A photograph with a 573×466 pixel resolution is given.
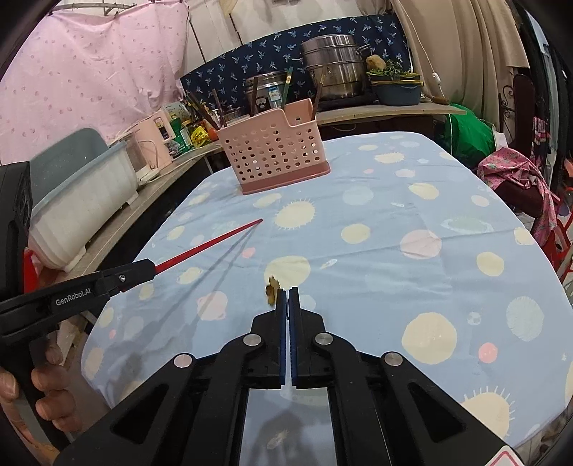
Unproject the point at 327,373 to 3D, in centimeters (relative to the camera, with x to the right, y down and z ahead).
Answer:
(1.3, 4.4, 6.4)

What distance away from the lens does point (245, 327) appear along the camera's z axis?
0.203 metres

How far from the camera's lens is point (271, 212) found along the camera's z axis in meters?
0.352

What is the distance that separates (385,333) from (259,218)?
0.845 ft

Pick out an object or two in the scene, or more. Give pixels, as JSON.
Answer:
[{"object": "chopstick", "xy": [207, 245]}]

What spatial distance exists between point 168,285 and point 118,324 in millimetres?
116

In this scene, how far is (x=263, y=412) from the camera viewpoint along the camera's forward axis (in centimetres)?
13.3

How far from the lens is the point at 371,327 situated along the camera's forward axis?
6.46 inches

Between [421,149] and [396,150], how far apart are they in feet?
0.196

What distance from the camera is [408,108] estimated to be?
2.158ft

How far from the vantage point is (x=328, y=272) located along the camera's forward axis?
0.225 metres

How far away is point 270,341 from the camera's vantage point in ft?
0.261

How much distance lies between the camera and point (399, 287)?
183 millimetres

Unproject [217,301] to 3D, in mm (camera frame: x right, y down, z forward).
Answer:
(-81, 70, 242)

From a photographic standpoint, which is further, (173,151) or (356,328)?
(173,151)

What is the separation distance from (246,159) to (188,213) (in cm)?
19.2

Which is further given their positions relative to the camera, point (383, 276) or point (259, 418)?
point (383, 276)

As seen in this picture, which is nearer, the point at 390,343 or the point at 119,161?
the point at 390,343
